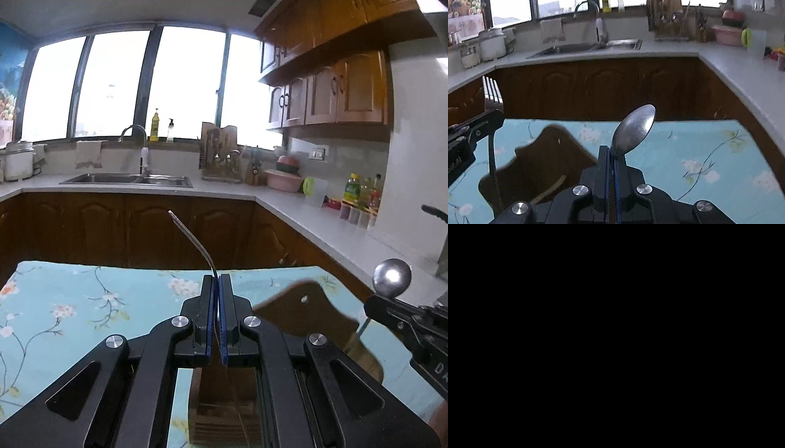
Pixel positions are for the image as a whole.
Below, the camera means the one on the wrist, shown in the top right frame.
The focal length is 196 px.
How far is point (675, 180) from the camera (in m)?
0.30
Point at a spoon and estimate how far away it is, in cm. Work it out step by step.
Position in the image: (633, 131)
Edge pixels: (611, 151), (655, 108)
Size in pixels = √((655 − 611)² + (151 − 108)²) = 62 px
Physical size ≈ 3.8 cm
Depth = focal length × physical size ÷ size in pixels = 196 × 3.8 ÷ 62 = 12.0 cm
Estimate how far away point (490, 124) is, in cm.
15.1
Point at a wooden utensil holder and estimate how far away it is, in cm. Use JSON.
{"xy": [554, 169], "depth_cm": 17.6}
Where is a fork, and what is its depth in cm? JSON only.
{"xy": [492, 92], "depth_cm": 17.3}
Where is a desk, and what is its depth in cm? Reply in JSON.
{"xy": [716, 169], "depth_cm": 30.2}
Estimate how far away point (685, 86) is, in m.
1.11
